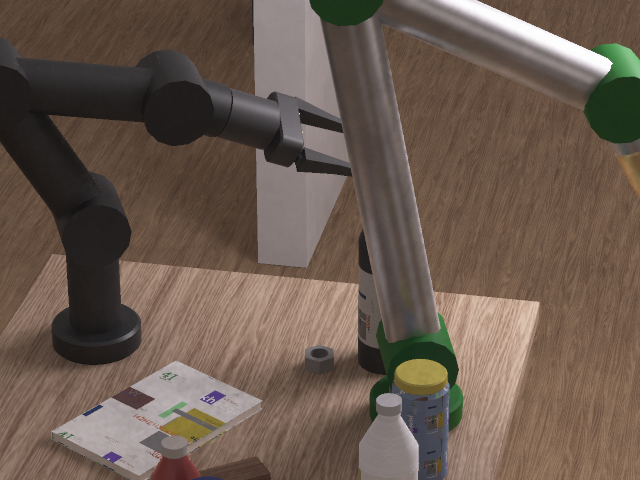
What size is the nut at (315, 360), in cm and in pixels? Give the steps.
Physical size ≈ 3.7 cm
Edges: (305, 360), (333, 360)
Apparent size = 333 - 305 = 28 px
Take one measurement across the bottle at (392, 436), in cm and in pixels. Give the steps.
Physical size ≈ 5.7 cm
Edges: (364, 436), (413, 436)
Apparent size = 413 - 364 = 49 px
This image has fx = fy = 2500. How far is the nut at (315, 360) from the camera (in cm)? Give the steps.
Distance from the camera = focal length × physical size / apparent size = 2500 × 3.7 / 28 = 330.4 cm
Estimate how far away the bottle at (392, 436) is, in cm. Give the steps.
Distance from the camera = focal length × physical size / apparent size = 2500 × 5.7 / 49 = 290.8 cm
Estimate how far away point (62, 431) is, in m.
3.197
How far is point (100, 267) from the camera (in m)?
3.323
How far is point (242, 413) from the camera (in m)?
3.234
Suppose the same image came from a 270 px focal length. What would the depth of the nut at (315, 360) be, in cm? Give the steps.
Distance from the camera = focal length × physical size / apparent size = 270 × 3.7 / 28 = 35.7 cm
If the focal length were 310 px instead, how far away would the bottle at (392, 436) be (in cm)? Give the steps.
Distance from the camera = focal length × physical size / apparent size = 310 × 5.7 / 49 = 36.1 cm
